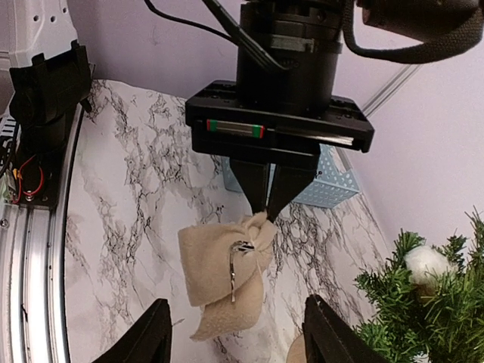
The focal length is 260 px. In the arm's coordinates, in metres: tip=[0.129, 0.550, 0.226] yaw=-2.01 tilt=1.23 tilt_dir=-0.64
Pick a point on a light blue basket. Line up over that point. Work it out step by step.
Light blue basket: at (333, 185)
Spot straight below the gripper: (198, 325)
Error right in the picture ~ 0.274 m
Error up in the picture ~ 0.264 m
Picture right, in the arm's axes = (cos(yaw), sin(yaw)) = (cos(-2.01), sin(-2.01)) = (-0.425, -0.905)
Picture up, in the arm's axes = (-sin(yaw), cos(yaw)) = (0.905, -0.425)
Move = error right * picture right + error up * picture up = 0.274 * (-0.425, -0.905) + 0.264 * (0.905, -0.425) = (0.122, -0.360) m
New position = tip + move = (0.129, 0.550) + (0.122, -0.360) = (0.251, 0.190) m
Distance to move = sqrt(0.122**2 + (-0.360)**2) = 0.380 m
Lined up before moving (within 0.02 m)? 0.380 >= 0.02, so no
